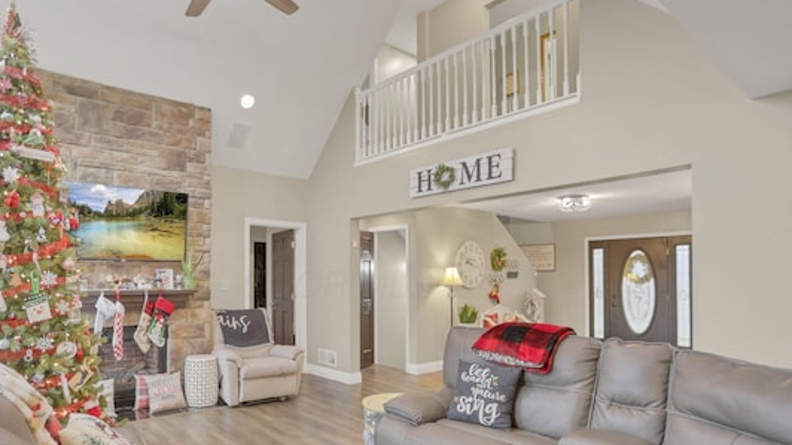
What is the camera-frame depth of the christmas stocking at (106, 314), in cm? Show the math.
Edges: (109, 299), (93, 332)
Physical size parallel to the image plane: about 34.6 cm
Size in the image = sqrt((109 - 93)^2 + (332 - 299)^2) = 37 px
Focal length: about 450 px
Distance from the camera = focal length * physical size / size in the image = 450 * 34.6 / 37 = 420.8 cm
